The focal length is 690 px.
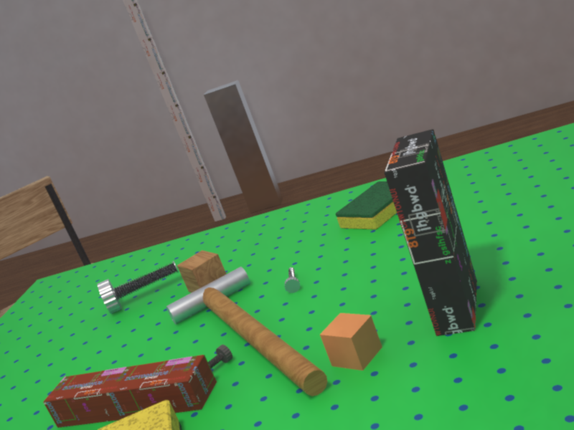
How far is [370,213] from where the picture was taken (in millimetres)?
927

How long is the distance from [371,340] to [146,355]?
308mm

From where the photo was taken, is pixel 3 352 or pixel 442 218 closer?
pixel 442 218

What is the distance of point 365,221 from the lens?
939 mm

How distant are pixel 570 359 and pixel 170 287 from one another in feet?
1.963

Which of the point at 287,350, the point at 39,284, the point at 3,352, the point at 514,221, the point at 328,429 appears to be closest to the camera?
the point at 328,429

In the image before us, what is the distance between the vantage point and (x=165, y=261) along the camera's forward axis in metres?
1.112

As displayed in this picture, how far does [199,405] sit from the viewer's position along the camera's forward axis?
2.208 ft

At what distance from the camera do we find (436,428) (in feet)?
1.757

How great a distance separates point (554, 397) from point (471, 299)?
0.150m

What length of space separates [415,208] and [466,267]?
0.348 feet

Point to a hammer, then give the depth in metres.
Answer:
(250,329), 0.742 metres

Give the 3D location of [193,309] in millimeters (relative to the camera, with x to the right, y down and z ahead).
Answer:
(-119, 120, 873)

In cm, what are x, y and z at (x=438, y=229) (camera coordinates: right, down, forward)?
(13.3, 1.3, 60.5)

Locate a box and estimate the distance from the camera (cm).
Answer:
[433, 232], 60.7 cm

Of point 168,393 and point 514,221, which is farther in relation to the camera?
point 514,221

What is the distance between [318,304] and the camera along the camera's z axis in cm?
79.5

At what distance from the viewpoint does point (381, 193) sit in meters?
0.983

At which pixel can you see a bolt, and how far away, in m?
(292, 282), 0.838 m

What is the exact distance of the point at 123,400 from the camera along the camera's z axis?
697 millimetres
